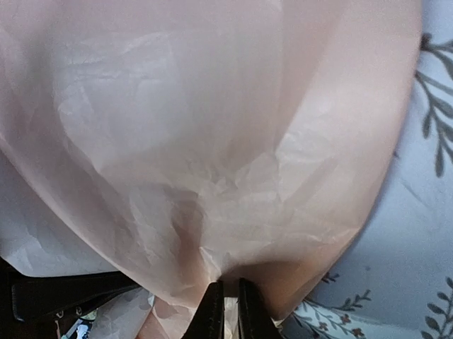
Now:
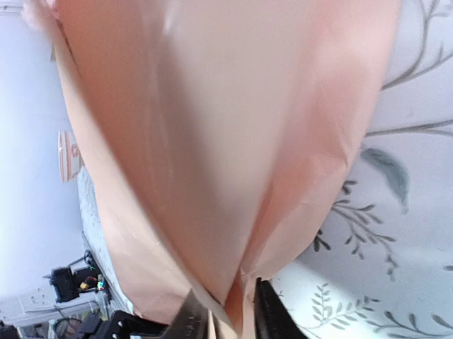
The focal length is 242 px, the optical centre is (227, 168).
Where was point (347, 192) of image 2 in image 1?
moved
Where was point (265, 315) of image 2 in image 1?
on the gripper
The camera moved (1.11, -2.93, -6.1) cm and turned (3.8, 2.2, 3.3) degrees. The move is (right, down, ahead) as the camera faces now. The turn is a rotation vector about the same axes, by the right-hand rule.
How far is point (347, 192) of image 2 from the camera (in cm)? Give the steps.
Match in image 1: it moved, so can't triangulate
Depth by eye ≈ 8.7 cm
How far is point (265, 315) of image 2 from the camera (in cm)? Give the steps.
Match in image 1: it moves with the camera, so can't triangulate
Depth by eye ≈ 6.4 cm
